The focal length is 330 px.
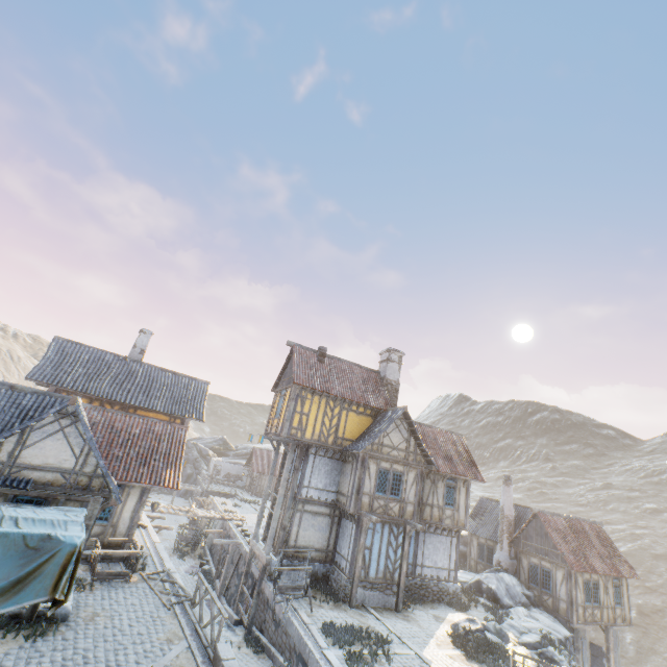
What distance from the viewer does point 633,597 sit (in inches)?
1613

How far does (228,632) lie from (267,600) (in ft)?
8.18

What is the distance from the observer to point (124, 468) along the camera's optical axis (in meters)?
16.2

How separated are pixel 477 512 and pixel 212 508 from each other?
2667cm

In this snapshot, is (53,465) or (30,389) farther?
(30,389)

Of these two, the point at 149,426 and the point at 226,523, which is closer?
the point at 149,426

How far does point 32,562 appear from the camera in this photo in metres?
7.79

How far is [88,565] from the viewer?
566 inches

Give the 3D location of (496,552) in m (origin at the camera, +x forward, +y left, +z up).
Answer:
(25.80, -12.62, -16.97)

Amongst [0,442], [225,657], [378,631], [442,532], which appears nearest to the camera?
[225,657]

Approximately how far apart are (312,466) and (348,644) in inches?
322

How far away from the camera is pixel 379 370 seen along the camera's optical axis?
25047 millimetres

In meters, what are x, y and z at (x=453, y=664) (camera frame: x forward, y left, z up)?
(12.86, -4.64, -12.76)

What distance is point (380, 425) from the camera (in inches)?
769

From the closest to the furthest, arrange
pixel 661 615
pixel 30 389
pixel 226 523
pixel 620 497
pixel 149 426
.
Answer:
pixel 30 389 < pixel 149 426 < pixel 226 523 < pixel 661 615 < pixel 620 497

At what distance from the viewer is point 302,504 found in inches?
736

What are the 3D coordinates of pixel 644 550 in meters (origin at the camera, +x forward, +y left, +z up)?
(48.94, -45.65, -31.89)

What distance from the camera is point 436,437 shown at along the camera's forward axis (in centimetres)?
2348

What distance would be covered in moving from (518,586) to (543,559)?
2.63m

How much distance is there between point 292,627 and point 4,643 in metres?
8.96

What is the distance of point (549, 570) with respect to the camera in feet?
74.8

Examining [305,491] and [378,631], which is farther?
[305,491]

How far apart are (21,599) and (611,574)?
31.8 metres
